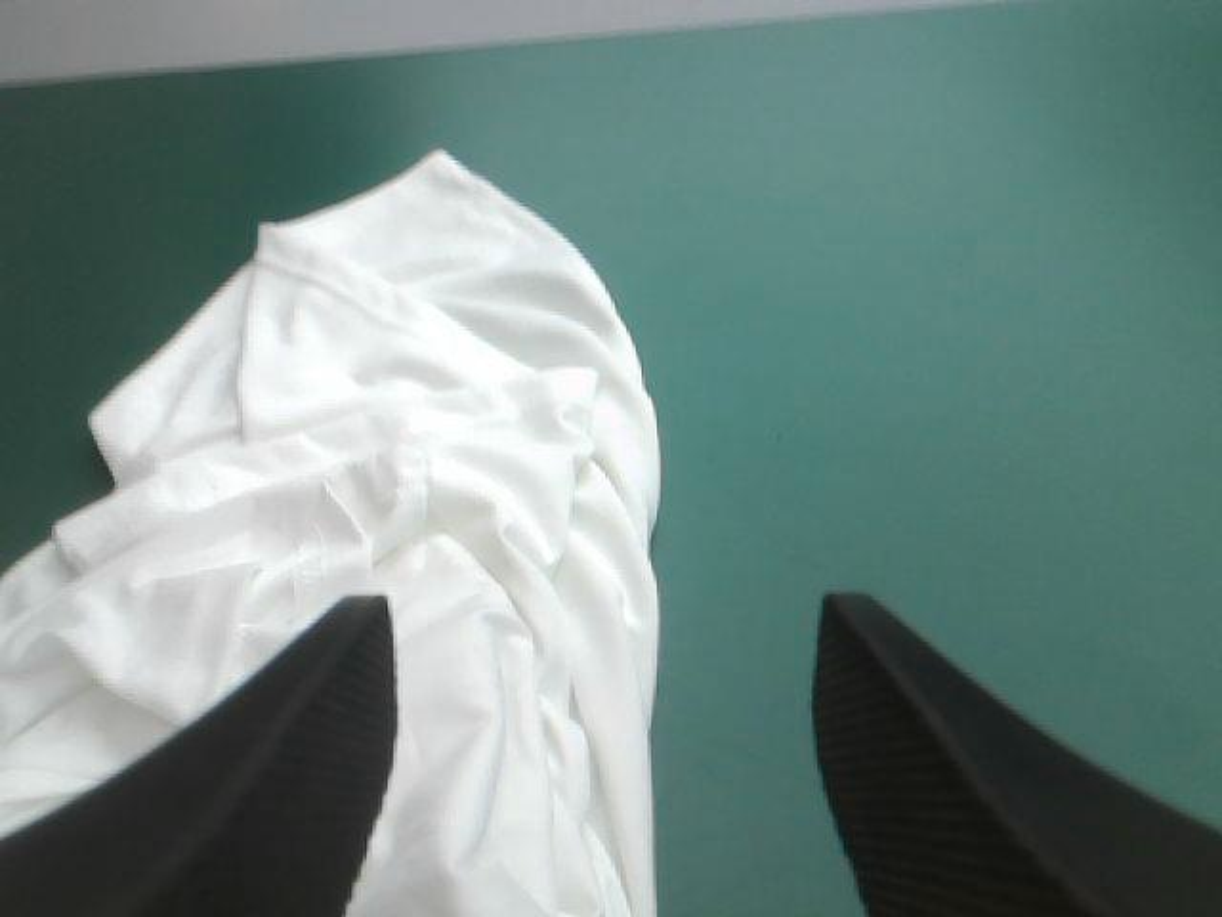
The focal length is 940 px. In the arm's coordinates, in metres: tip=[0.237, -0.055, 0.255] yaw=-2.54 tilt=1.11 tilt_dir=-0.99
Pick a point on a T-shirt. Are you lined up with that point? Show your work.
T-shirt: pixel (422, 440)
Where the gripper would land if it went straight down: below the image
Error right in the image ≈ -0.068 m
Error up in the image ≈ 0.192 m
Image right, in the arm's axes = (cos(yaw), sin(yaw)) = (cos(-2.54), sin(-2.54)) = (-0.824, -0.566)
Image up, in the arm's axes = (-sin(yaw), cos(yaw)) = (0.566, -0.824)
Move = error right * image right + error up * image up = -0.068 * (-0.824, -0.566) + 0.192 * (0.566, -0.824) = (0.165, -0.120) m
Target = tip + move = (0.237, -0.055) + (0.165, -0.120) = (0.402, -0.175) m
Length of the move = sqrt(0.165^2 + (-0.120)^2) = 0.204 m
Lined up (within 0.02 m)? 0.204 >= 0.02, so no
